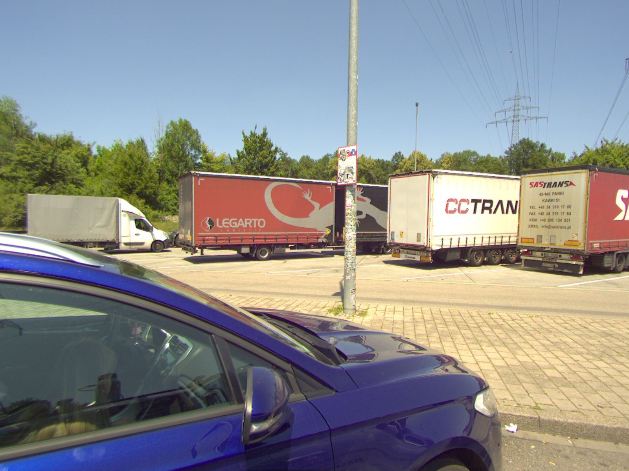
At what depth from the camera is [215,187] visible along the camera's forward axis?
1758 centimetres

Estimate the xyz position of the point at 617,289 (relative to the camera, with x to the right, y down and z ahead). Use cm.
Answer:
(869, 149, 1148)

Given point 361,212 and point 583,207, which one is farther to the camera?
point 361,212

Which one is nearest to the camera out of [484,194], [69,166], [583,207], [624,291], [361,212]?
[624,291]

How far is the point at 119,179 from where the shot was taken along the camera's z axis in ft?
119

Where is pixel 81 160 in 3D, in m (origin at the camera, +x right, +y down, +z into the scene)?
(-26.76, -8.26, 43.54)

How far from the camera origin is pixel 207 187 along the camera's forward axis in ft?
57.2

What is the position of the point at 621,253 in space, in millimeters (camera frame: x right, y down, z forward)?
(12825, 732, 16722)

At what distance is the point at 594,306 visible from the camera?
842cm

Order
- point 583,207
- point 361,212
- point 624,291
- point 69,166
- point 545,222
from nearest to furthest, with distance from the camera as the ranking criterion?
point 624,291, point 583,207, point 545,222, point 361,212, point 69,166

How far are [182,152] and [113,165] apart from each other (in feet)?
22.5

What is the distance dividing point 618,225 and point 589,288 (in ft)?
21.5

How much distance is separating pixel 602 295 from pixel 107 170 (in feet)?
140

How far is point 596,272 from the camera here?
1532cm

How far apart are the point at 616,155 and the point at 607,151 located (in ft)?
5.09

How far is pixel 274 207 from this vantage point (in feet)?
63.2

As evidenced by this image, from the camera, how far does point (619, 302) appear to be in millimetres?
9074

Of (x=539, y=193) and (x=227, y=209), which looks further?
(x=227, y=209)

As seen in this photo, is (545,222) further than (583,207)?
Yes

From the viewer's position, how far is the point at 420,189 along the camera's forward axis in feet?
53.5

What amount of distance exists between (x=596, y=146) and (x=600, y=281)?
35119 millimetres

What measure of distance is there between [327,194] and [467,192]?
7105mm

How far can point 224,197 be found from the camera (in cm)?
1787
